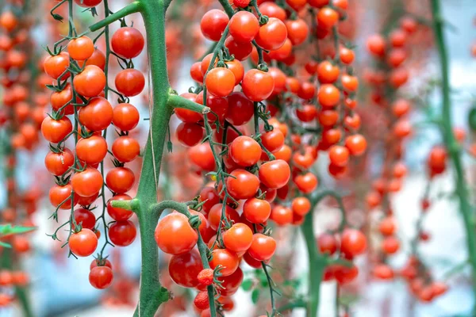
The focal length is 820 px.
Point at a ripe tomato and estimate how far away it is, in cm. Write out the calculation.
Position in the image: (174, 231)
Endpoints: (162, 219), (190, 250)
Size in the image = √((190 - 162)² + (250 - 219)²) = 42 px
Physical size ≈ 3.3 cm
Distance = focal length × physical size / size in the image = 820 × 3.3 / 42 = 64.4 cm
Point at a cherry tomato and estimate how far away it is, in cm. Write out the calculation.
Position in the image: (83, 242)
Endpoints: (70, 249), (97, 237)
Size in the image = √((97 - 70)² + (249 - 237)²) = 30 px
Physical size ≈ 2.4 cm
Distance = focal length × physical size / size in the image = 820 × 2.4 / 30 = 65.6 cm
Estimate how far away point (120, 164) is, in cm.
70.9
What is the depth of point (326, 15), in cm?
86.6
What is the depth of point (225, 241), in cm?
65.1
